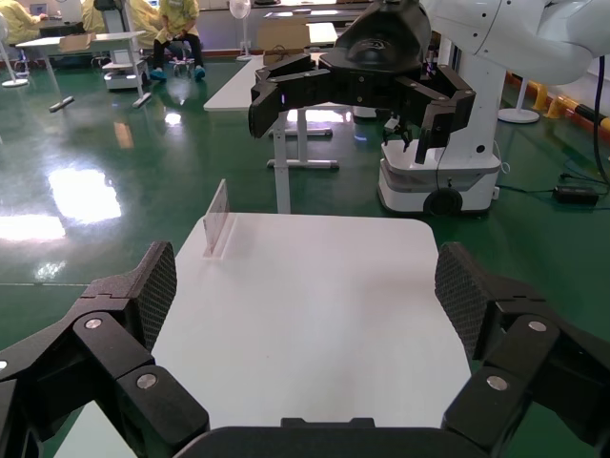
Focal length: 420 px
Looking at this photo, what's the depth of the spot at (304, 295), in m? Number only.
0.802
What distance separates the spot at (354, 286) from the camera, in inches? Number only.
32.8
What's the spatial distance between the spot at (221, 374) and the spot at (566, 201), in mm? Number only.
2292
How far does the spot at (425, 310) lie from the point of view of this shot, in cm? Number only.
78.8
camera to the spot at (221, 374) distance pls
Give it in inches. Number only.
25.1
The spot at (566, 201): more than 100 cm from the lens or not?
yes
